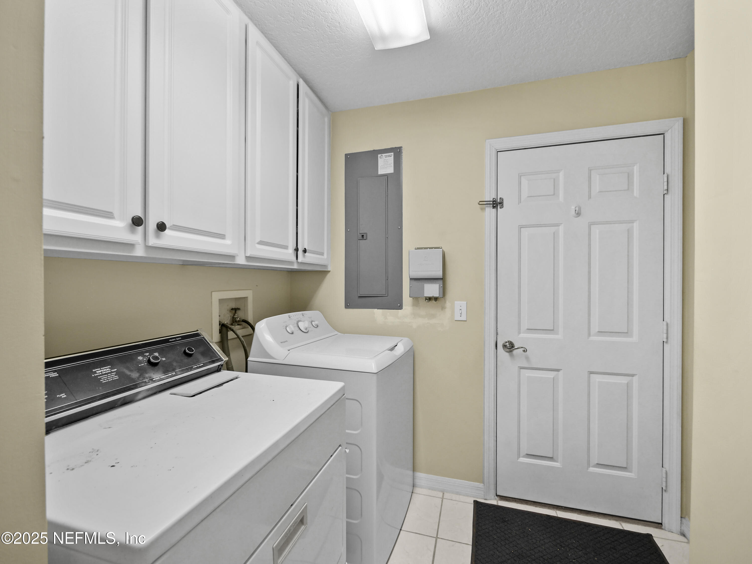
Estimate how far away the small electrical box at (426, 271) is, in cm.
184.3
